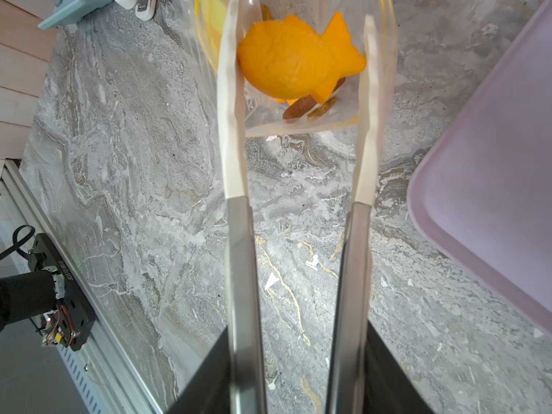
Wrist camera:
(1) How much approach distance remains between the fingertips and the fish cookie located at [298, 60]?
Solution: Estimated 2.0 inches.
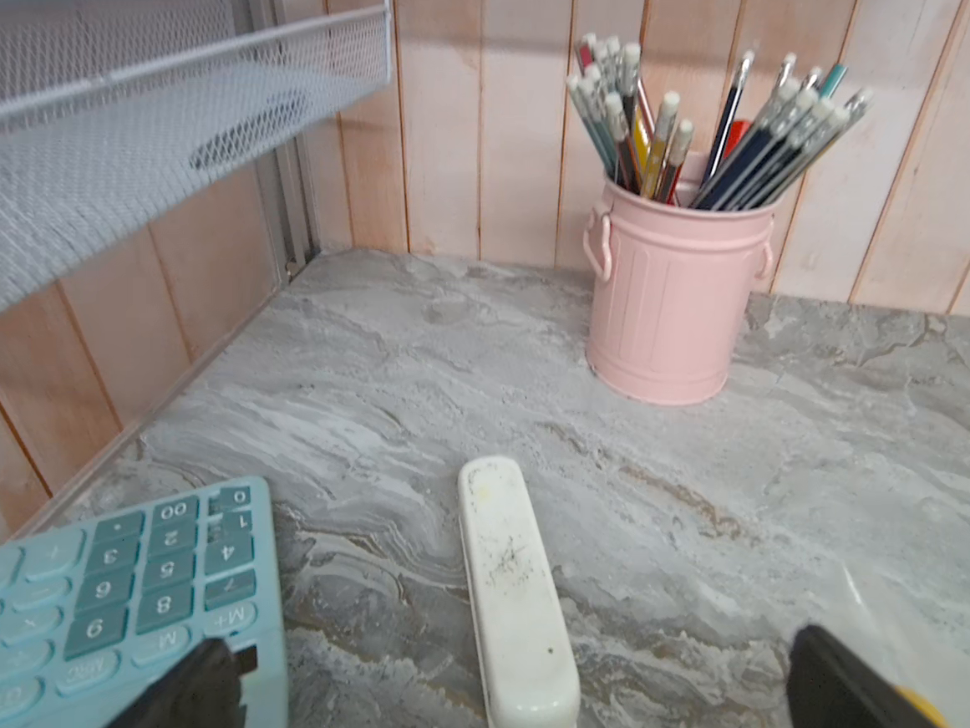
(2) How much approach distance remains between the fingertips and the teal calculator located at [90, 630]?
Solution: Estimated 2.8 inches.
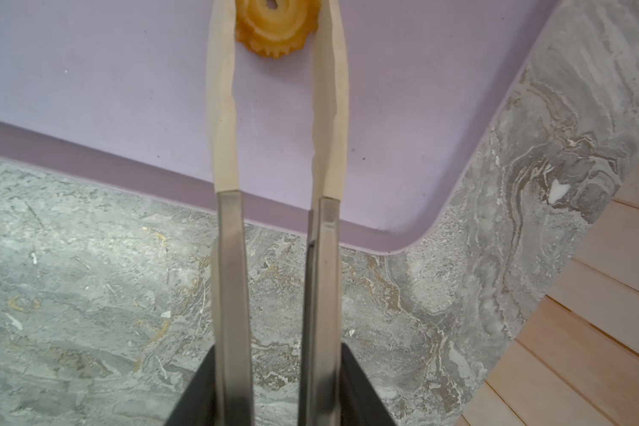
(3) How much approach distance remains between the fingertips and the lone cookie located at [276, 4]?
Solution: Estimated 3.2 inches.
